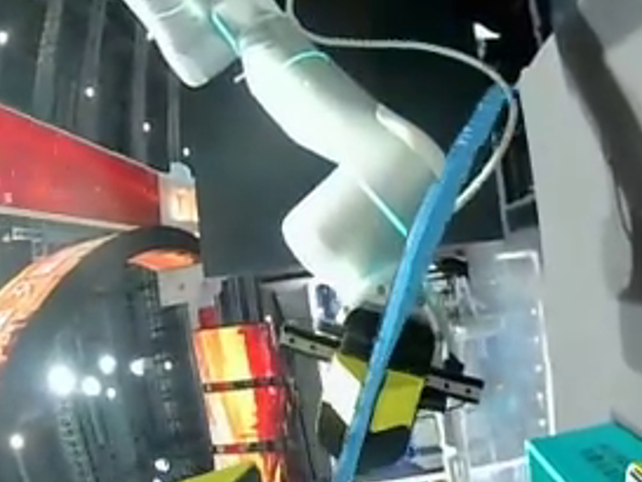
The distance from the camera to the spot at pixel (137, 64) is 703 cm.
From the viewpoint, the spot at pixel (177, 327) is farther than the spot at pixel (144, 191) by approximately 125 cm.
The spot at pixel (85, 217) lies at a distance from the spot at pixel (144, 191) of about 121 cm.
